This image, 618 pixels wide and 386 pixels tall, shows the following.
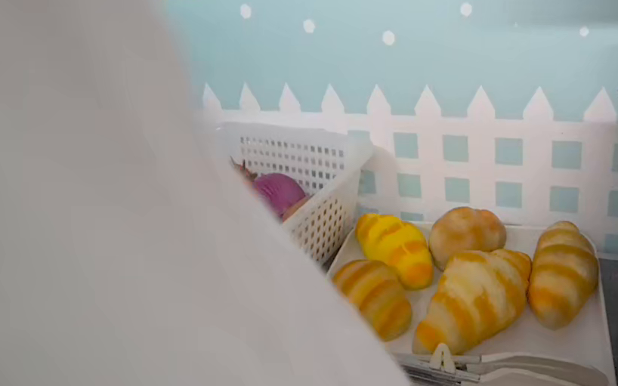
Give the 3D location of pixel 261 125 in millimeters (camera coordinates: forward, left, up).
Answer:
(665, 54, 81)

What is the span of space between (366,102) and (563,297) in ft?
0.973

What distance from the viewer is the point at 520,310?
1.374 ft

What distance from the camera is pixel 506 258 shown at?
453 mm

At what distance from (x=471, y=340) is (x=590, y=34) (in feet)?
0.938

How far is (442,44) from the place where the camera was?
0.512 meters

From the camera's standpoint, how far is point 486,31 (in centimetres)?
48.4

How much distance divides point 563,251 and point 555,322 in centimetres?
6.7

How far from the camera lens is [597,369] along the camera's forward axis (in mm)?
349

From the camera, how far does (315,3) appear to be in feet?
1.853

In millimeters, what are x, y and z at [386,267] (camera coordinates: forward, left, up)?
(480, -77, -66)

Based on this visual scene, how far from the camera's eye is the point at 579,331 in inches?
15.82

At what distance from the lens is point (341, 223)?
567 millimetres

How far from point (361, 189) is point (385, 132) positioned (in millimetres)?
86

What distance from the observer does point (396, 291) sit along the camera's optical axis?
462mm

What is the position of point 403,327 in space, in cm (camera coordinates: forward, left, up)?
(44.9, -8.8, -11.3)
